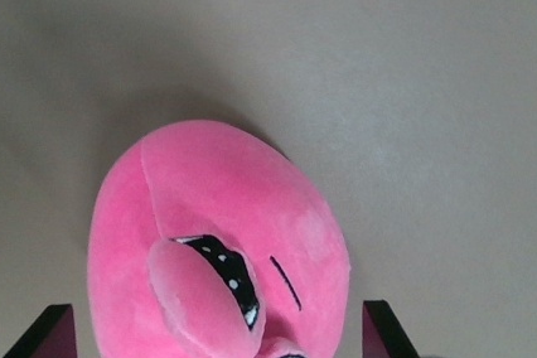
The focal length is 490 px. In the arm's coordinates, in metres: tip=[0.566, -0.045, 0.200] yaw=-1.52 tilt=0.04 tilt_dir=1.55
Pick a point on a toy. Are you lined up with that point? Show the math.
Toy: at (218, 260)
Going straight down, the gripper lands at: (229, 260)
Offset right in the picture: about -0.004 m
Offset up in the picture: about 0.000 m
Picture right, in the arm's axes = (cos(yaw), sin(yaw)) = (cos(-1.52), sin(-1.52)) = (0.051, -0.999)
Picture up, in the arm's axes = (-sin(yaw), cos(yaw)) = (0.999, 0.051)
Move = offset right * picture right + offset up * picture up = -0.004 * (0.051, -0.999) + 0.000 * (0.999, 0.051) = (0.000, 0.004) m
Goal = tip + move = (0.566, -0.045) + (0.000, 0.004) = (0.566, -0.041) m
Distance to move = sqrt(0.000^2 + 0.004^2) = 0.004 m
Lined up (within 0.02 m)? 0.004 < 0.02, so yes
